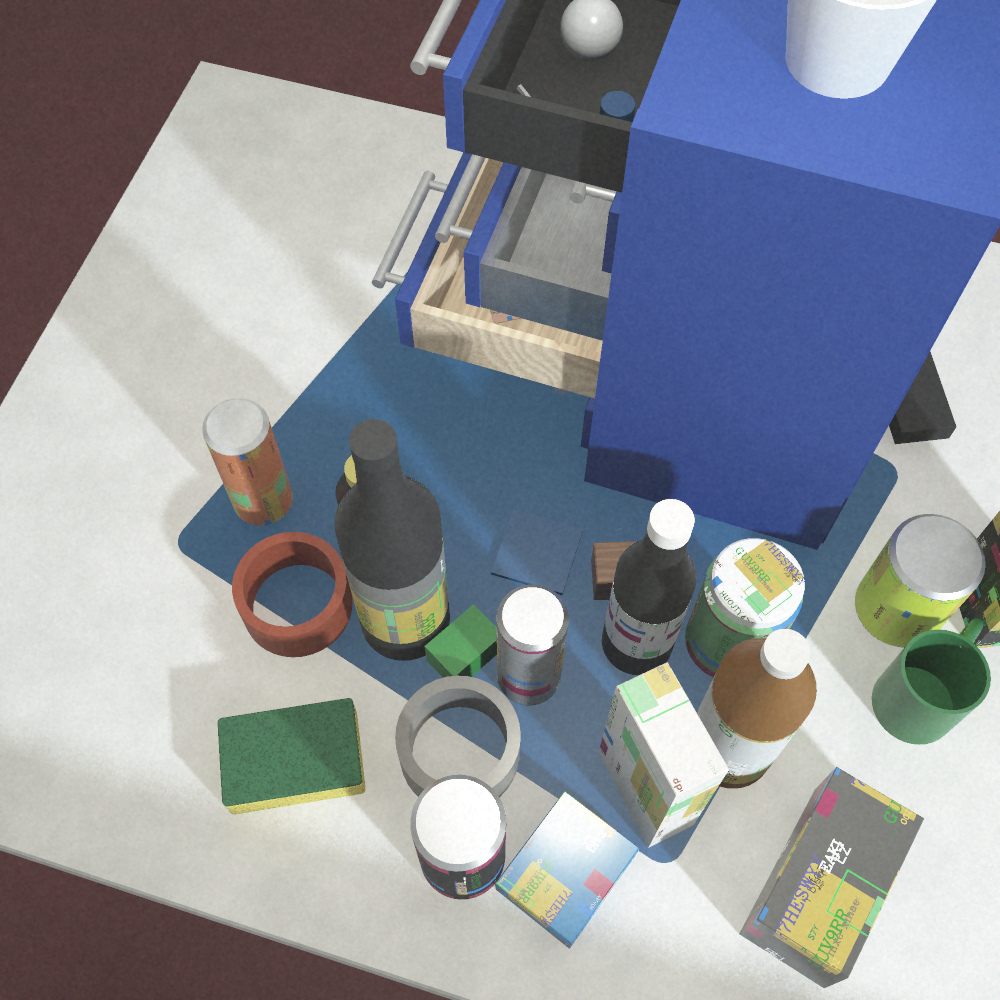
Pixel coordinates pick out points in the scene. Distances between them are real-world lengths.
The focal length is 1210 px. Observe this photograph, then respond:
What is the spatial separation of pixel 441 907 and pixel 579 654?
23.2cm

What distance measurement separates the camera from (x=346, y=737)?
3.106 feet

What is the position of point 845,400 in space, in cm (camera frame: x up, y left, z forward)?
(7.1, -24.6, 86.1)

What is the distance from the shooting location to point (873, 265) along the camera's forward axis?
73.7 centimetres

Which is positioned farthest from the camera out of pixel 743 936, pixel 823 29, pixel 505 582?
pixel 505 582

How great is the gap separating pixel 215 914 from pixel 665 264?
1.915 ft

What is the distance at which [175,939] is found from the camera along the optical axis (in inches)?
69.30

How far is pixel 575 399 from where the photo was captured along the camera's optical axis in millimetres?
1130

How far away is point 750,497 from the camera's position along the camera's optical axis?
1.019 meters

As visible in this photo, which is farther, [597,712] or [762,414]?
[597,712]

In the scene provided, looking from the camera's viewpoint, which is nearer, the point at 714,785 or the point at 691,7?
the point at 691,7

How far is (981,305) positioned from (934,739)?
453mm

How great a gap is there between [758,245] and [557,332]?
12.11 inches

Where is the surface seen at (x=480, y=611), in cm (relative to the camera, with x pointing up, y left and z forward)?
(-9.2, 1.6, 99.4)

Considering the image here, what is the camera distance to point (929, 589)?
0.923 meters

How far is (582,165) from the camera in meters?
0.781

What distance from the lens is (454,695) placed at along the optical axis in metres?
0.965
